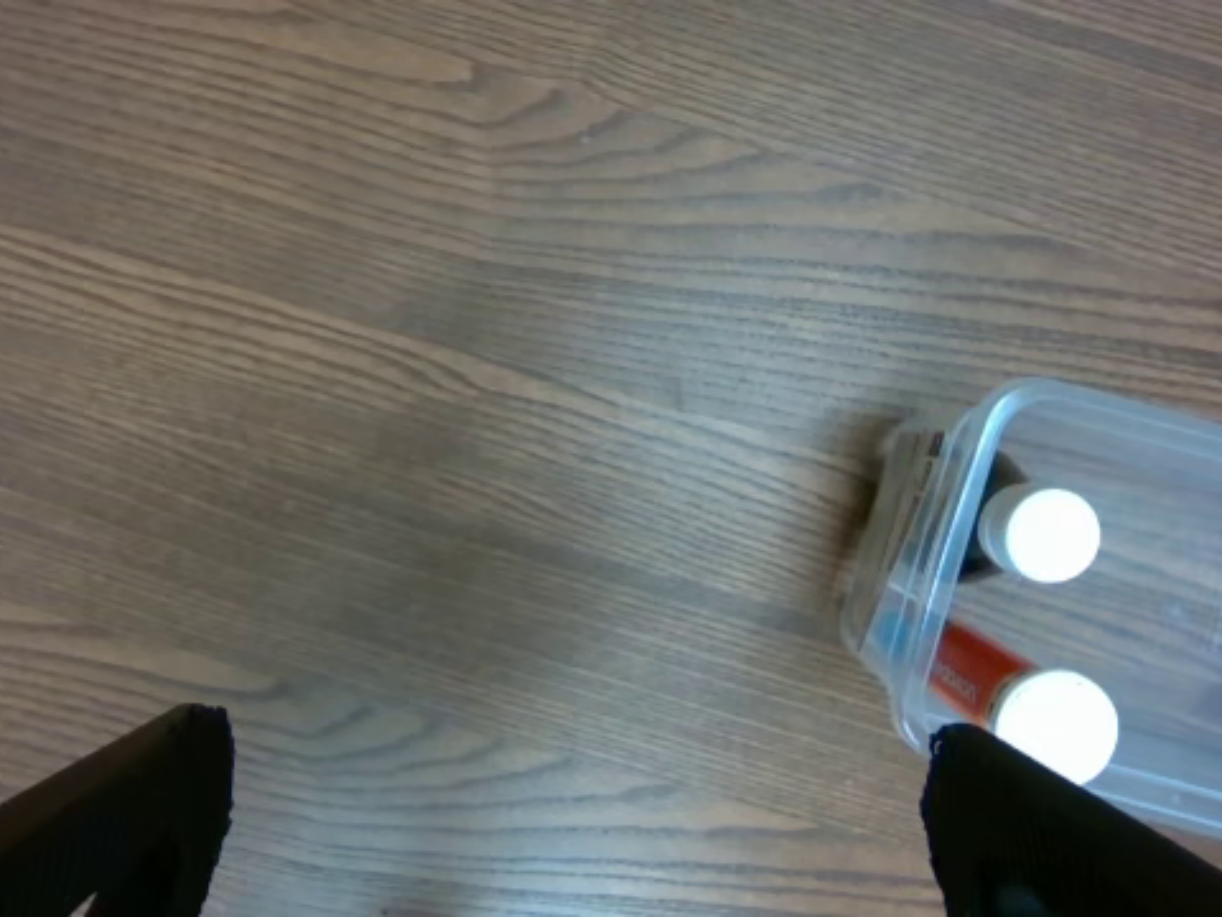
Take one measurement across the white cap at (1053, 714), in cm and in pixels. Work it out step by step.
Real size ≈ 3.7 cm
Edge pixels: (1008, 685), (1113, 752)
Apparent size = sqrt((1113 - 1008)^2 + (752 - 685)^2) = 125 px
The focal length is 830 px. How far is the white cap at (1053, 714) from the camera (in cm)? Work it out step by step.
Distance from the camera = focal length * real size / apparent size = 830 * 3.7 / 125 = 24.6 cm
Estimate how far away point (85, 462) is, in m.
0.360
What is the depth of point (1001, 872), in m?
0.080
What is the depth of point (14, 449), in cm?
35.9
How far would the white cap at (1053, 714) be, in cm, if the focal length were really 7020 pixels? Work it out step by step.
Distance from the camera = focal length * real size / apparent size = 7020 * 3.7 / 125 = 207.8 cm
